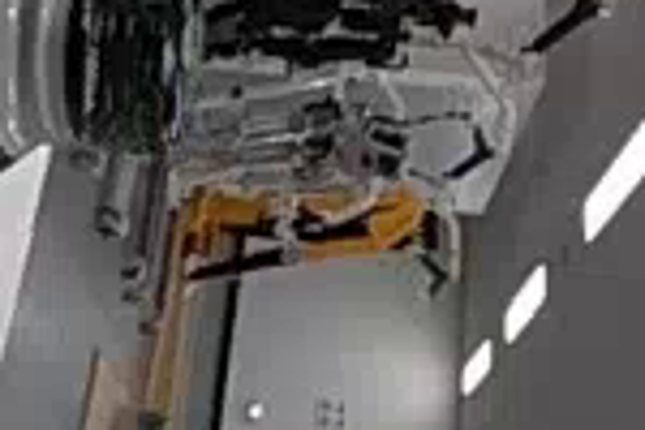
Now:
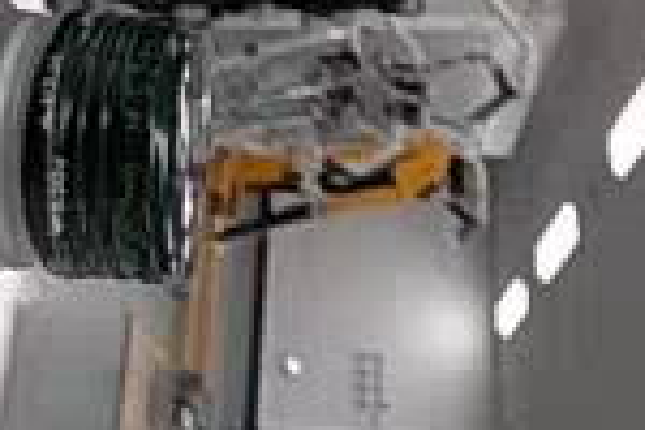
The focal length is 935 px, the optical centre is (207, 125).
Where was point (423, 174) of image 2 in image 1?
[397, 227]
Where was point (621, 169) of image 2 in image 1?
[592, 232]
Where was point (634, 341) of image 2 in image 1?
[596, 407]
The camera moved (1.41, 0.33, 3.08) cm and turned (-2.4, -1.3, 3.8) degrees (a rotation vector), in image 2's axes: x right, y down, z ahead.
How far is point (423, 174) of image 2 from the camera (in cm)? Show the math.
Same point in image 1: (397, 227)
Lens distortion: small
Corrected for the turn = (397, 227) rotated by (2.4, 1.3, -3.8) degrees = (424, 174)
Shift in x = 424 - 423 = 1 px, too small to triangulate
Estimated depth ~ 611.3 cm
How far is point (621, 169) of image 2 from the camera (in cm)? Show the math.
Same point in image 1: (592, 232)
Lens distortion: small
Corrected for the turn = (592, 232) rotated by (2.4, 1.3, -3.8) degrees = (621, 167)
Shift in y = 167 - 169 = -2 px, too small to triangulate
Estimated depth ~ 578.7 cm
